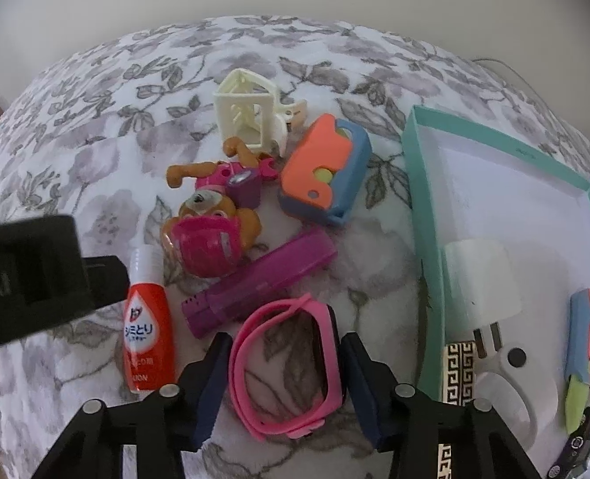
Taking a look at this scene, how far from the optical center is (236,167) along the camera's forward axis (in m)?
0.139

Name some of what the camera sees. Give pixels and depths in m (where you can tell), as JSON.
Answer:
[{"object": "pink watch", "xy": [291, 354], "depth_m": 0.120}, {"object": "small dark toy car", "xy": [578, 456]}, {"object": "floral blanket", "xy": [72, 169], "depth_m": 0.179}, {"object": "white plug adapter", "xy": [481, 286], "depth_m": 0.104}, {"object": "teal-rimmed box", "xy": [423, 204], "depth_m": 0.132}]

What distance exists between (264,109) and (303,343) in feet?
0.412

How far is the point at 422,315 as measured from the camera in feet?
0.409

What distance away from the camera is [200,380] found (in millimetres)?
79

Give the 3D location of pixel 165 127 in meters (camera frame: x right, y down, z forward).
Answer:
(-0.100, -0.091, 0.184)

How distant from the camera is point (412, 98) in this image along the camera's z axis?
0.197m

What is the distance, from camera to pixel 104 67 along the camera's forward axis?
0.279 meters

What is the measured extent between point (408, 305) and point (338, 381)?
58mm

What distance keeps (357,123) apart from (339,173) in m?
0.072

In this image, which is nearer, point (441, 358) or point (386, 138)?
point (441, 358)

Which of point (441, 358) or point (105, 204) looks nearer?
point (441, 358)

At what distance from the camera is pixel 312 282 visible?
13.6 cm

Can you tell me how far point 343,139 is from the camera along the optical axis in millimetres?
152

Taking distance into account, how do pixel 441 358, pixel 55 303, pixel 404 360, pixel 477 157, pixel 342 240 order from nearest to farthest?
pixel 55 303, pixel 441 358, pixel 404 360, pixel 342 240, pixel 477 157

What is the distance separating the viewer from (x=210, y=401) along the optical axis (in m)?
0.078

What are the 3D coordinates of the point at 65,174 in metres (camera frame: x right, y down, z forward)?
(-0.206, -0.066, 0.177)

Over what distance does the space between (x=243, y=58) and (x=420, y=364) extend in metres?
0.302
